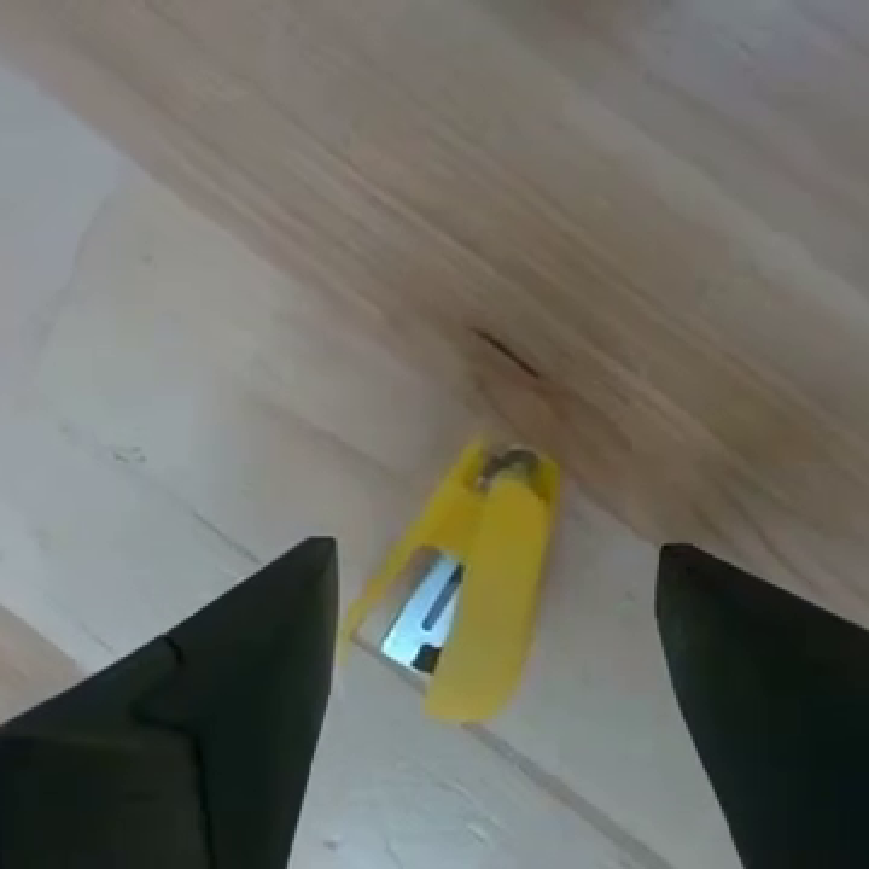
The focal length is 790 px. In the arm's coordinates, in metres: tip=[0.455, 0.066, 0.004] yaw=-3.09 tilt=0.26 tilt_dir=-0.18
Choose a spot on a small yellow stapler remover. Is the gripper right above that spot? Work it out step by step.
Small yellow stapler remover: at (459, 636)
Spot straight below the gripper: (507, 567)
Gap right in the image ≈ -0.006 m
Gap up in the image ≈ -0.010 m
Image right, in the arm's axes = (cos(yaw), sin(yaw)) = (cos(-3.09), sin(-3.09)) = (-0.999, -0.052)
Image up, in the arm's axes = (-sin(yaw), cos(yaw)) = (0.052, -0.999)
Move = gap right × image right + gap up × image up = -0.006 × (-0.999, -0.052) + (-0.010) × (0.052, -0.999) = (0.005, 0.010) m
Target = tip + move = (0.455, 0.066) + (0.005, 0.010) = (0.460, 0.076) m
Distance to move = √(0.005² + 0.010²) = 0.011 m
Lined up (within 0.02 m)? 0.011 < 0.02, so yes
